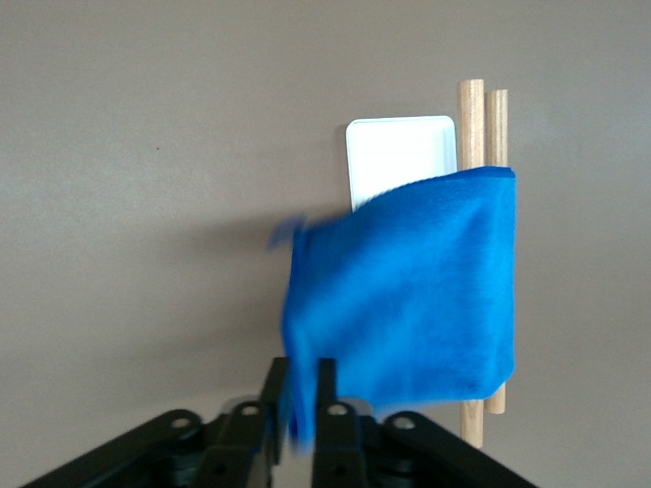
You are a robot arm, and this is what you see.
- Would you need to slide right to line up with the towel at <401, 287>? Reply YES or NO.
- YES
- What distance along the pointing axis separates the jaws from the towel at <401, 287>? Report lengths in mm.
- 12 mm
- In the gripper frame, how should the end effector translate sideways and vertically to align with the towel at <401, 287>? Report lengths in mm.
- right by 42 mm and up by 44 mm
